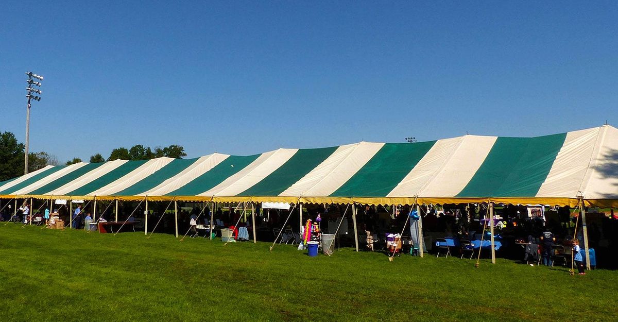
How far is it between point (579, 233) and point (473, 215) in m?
13.2

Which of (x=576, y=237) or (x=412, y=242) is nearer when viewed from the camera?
(x=576, y=237)

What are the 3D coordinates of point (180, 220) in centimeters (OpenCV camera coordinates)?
(-592, 273, 2116)

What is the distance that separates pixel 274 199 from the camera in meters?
14.0

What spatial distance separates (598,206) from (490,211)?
7.02ft

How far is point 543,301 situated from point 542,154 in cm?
624

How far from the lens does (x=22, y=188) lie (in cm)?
2556

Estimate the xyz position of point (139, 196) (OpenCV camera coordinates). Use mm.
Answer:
(-6707, 1388, 18219)

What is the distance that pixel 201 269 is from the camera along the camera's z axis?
9883 mm

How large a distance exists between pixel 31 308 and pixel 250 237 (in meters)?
11.3

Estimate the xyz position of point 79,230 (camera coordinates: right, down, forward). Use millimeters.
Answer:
(-10453, 3137, 20891)

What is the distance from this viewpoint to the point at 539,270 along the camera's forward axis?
394 inches

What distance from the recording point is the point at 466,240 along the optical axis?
11.6 m

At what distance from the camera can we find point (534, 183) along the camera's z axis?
10867mm

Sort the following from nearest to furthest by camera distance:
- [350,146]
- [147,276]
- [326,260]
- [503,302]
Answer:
[503,302] → [147,276] → [326,260] → [350,146]

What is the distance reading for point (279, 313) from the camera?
6426 millimetres

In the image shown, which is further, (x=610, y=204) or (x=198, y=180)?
(x=198, y=180)

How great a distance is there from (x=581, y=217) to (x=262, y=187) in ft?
30.5

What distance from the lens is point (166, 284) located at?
8266mm

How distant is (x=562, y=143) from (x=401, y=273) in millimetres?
6227

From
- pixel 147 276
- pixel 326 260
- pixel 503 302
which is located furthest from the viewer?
pixel 326 260

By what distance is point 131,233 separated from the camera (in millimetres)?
19297

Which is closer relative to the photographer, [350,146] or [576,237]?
[576,237]
